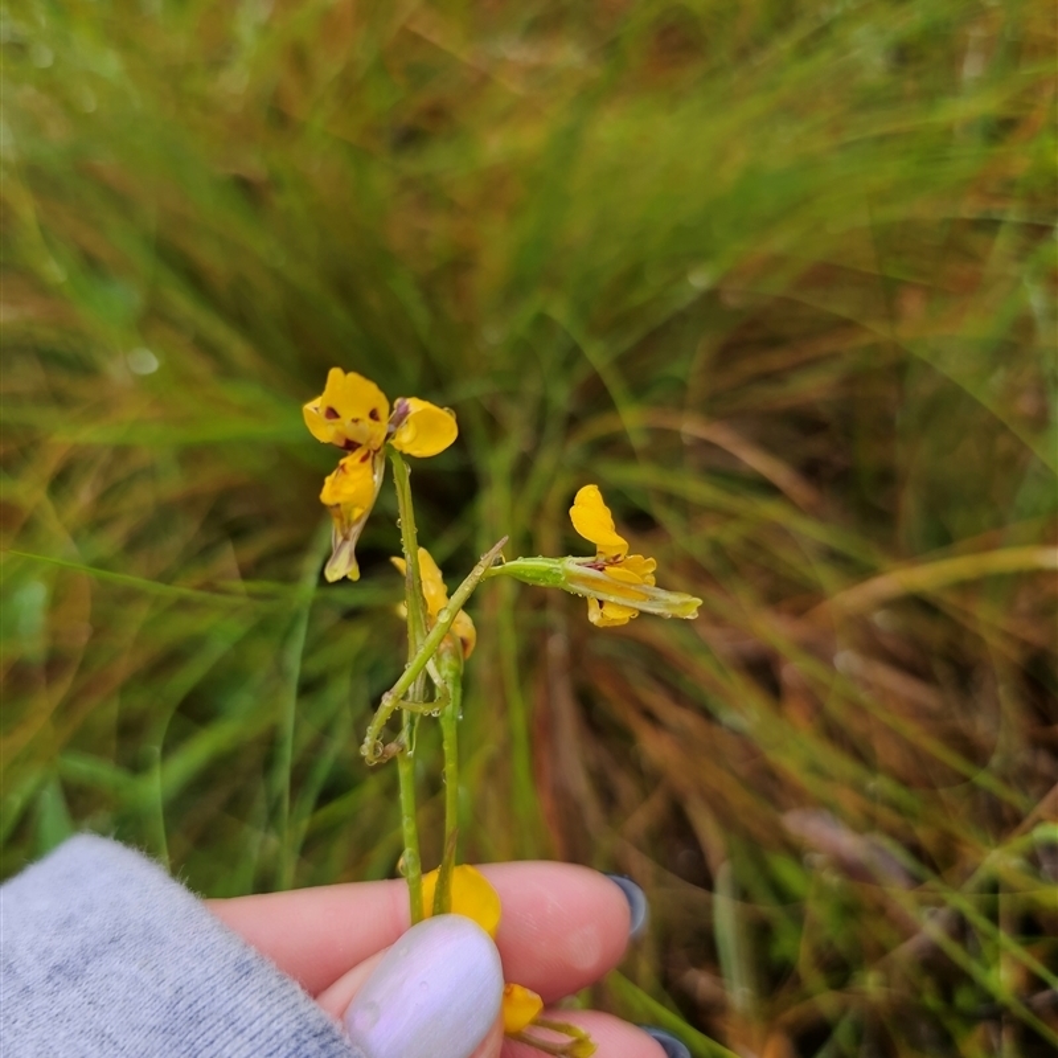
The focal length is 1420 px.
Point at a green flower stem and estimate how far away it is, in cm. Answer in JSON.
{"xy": [417, 689], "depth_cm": 18.3}
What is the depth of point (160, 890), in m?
0.23
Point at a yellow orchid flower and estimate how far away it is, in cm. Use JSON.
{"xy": [365, 447], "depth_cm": 19.3}
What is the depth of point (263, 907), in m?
0.25
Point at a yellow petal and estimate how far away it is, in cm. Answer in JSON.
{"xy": [351, 508], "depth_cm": 19.4}
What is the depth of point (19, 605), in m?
0.28
